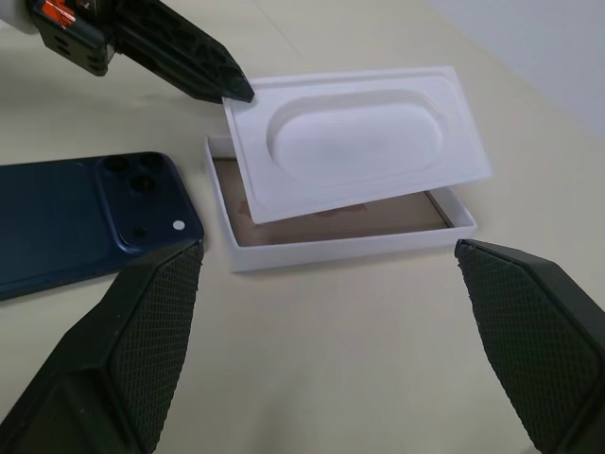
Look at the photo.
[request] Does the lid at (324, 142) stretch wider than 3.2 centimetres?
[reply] yep
